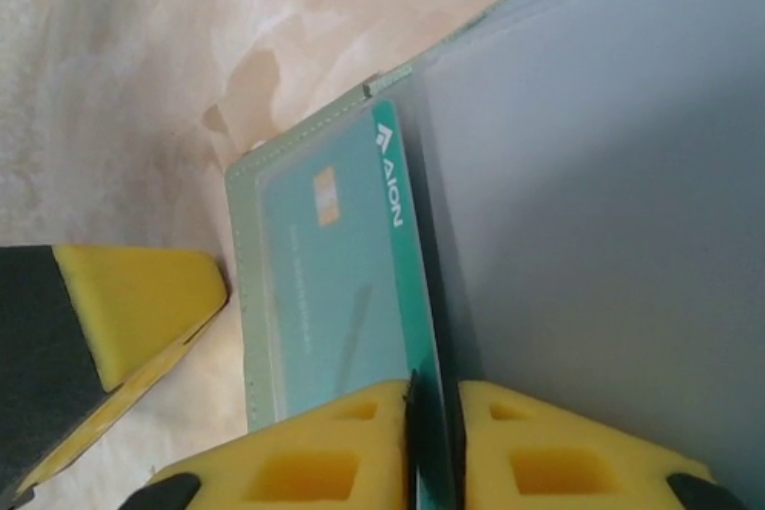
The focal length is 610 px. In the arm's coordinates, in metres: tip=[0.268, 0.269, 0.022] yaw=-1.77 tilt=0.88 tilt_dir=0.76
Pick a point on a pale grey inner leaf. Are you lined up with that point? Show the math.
Pale grey inner leaf: at (633, 189)
Going straight down, the gripper lands at: (438, 409)
Error right in the picture ≈ 0.029 m
Error up in the picture ≈ 0.033 m
Picture right, in the arm's axes = (cos(yaw), sin(yaw)) = (cos(-1.77), sin(-1.77)) = (-0.198, -0.980)
Picture up, in the arm's axes = (-sin(yaw), cos(yaw)) = (0.980, -0.198)
Move = error right · picture right + error up · picture up = 0.029 · (-0.198, -0.980) + 0.033 · (0.980, -0.198) = (0.027, -0.035) m
Goal = tip + move = (0.268, 0.269) + (0.027, -0.035) = (0.295, 0.234) m
Distance to move = √(0.027² + (-0.035)²) = 0.044 m
Lined up (within 0.02 m)? 0.044 ≥ 0.02, so no
